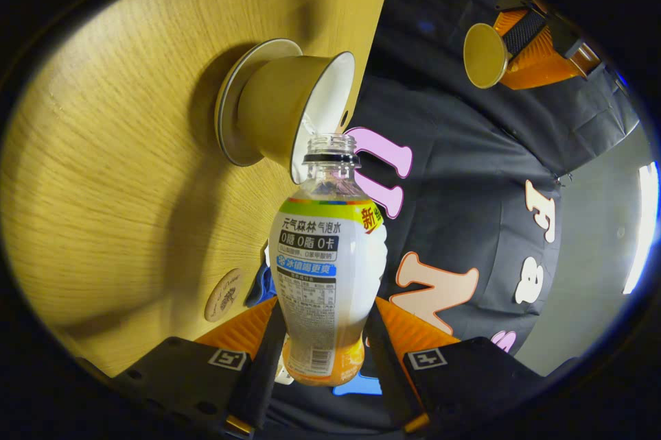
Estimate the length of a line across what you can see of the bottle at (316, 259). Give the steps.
True size ≈ 5.7 cm
Edge pixels: (271, 259), (385, 259)
Apparent size = 385 − 271 = 114 px
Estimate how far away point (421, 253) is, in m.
0.649
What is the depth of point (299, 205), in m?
0.098
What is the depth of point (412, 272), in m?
0.625
